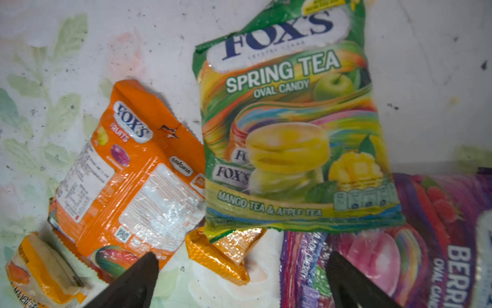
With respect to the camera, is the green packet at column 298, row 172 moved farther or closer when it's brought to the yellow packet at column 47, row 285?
farther
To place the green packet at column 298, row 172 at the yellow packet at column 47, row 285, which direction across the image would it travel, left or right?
left
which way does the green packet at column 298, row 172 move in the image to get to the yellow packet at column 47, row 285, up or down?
down
